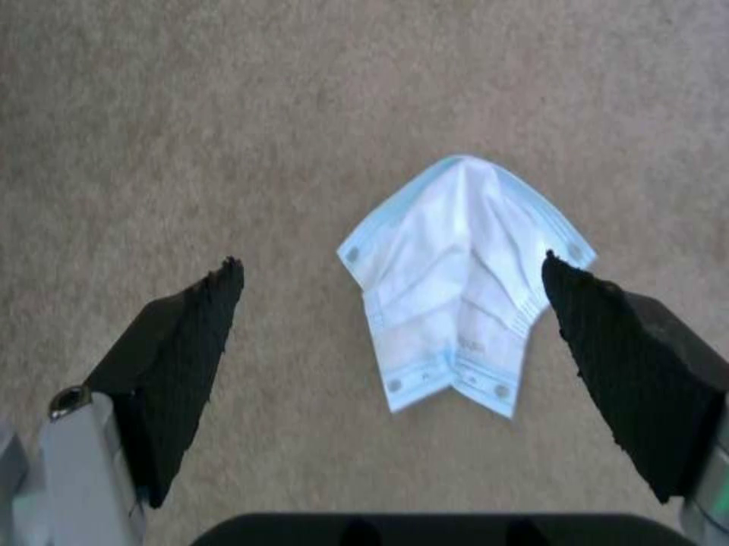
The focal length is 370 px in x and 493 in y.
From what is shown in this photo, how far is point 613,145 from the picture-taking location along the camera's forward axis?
203mm

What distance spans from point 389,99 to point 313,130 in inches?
1.95

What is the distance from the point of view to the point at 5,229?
0.890 ft

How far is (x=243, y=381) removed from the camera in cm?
23.3

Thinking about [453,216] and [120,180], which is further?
[120,180]

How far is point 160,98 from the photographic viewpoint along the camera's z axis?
0.255m

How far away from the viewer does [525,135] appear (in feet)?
0.694

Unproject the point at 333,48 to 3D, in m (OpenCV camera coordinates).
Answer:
(-0.021, -0.107, 0.235)

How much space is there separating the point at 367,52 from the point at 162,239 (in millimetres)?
164

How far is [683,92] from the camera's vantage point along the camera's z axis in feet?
0.654

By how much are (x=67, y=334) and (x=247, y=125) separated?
17.0 centimetres

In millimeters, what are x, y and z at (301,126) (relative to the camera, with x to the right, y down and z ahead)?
(-42, -70, 235)

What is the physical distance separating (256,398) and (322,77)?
0.517 feet

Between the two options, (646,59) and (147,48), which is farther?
(147,48)

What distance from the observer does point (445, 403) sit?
210 mm

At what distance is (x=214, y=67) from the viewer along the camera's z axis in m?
0.249

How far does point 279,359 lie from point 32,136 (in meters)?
0.229

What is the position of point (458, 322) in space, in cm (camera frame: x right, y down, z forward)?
(4.9, 2.0, 20.1)

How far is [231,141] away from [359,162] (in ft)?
0.288

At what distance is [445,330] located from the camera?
0.662ft

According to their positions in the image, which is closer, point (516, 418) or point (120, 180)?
point (516, 418)
